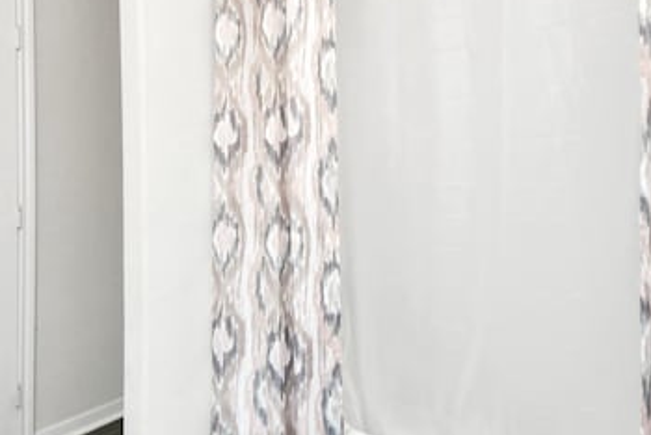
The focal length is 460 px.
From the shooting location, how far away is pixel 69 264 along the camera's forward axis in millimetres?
2114

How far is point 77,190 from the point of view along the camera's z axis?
2126 millimetres

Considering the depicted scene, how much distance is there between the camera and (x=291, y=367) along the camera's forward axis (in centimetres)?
128

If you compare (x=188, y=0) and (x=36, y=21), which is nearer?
(x=188, y=0)

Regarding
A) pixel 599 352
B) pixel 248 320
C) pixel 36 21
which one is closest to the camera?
pixel 599 352

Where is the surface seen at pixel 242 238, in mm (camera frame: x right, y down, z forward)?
(-228, 54, 1284)

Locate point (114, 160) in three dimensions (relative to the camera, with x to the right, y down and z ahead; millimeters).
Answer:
(-1032, -285, 2252)

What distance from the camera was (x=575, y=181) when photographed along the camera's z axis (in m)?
1.09

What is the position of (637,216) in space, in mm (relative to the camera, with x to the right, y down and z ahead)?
(700, -6, 1036)

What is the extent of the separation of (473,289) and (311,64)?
737mm

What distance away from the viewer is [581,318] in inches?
43.6

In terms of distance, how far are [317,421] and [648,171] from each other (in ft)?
3.00

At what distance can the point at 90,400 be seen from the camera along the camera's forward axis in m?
2.21

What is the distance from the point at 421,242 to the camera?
1.36 metres

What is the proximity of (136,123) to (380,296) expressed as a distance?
0.86 metres

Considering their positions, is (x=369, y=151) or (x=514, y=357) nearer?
(x=514, y=357)

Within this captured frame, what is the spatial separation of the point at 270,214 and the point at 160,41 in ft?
1.71

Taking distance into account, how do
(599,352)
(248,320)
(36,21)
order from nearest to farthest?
(599,352) → (248,320) → (36,21)

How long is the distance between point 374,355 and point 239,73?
95 centimetres

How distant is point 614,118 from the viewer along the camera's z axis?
1044 millimetres

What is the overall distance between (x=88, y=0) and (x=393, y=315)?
1968 mm

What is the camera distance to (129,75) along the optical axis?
114 cm

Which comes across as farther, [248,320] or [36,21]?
[36,21]
